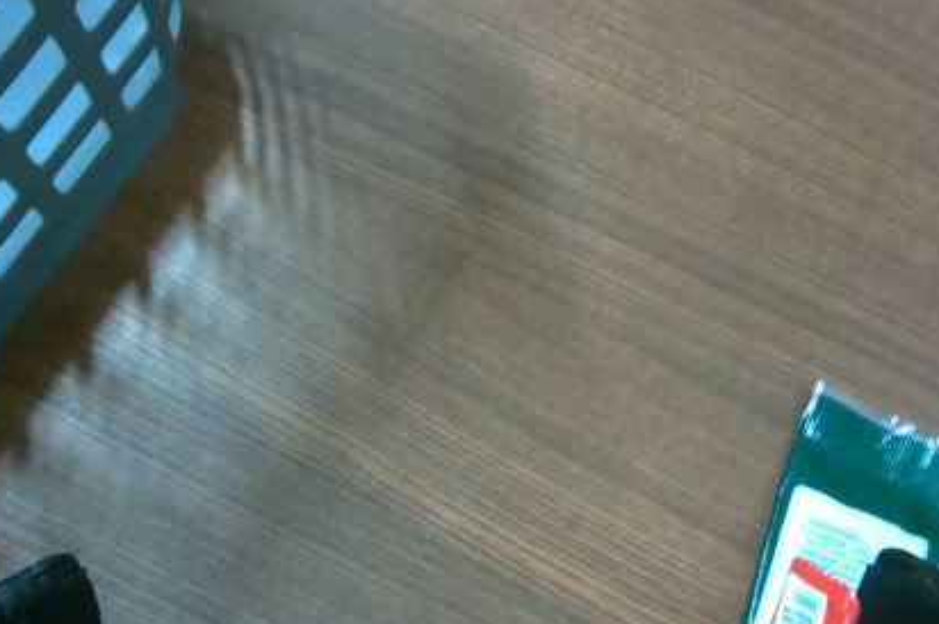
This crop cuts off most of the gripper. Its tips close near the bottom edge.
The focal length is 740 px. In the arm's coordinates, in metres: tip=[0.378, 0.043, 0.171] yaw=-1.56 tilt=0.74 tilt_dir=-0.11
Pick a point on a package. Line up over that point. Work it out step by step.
Package: pixel (887, 488)
Where the gripper would land: (425, 564)
Error right in the image: about 0.184 m
Error up in the image: about 0.029 m
Image right, in the arm's axes = (cos(yaw), sin(yaw)) = (cos(-1.56), sin(-1.56)) = (0.011, -1.000)
Image up, in the arm's axes = (-sin(yaw), cos(yaw)) = (1.000, 0.011)
Move = error right * image right + error up * image up = 0.184 * (0.011, -1.000) + 0.029 * (1.000, 0.011) = (0.031, -0.184) m
New position = tip + move = (0.378, 0.043) + (0.031, -0.184) = (0.409, -0.141) m
Length of the move = sqrt(0.031^2 + (-0.184)^2) = 0.187 m
Lined up already (within 0.02 m)? 0.187 >= 0.02, so no
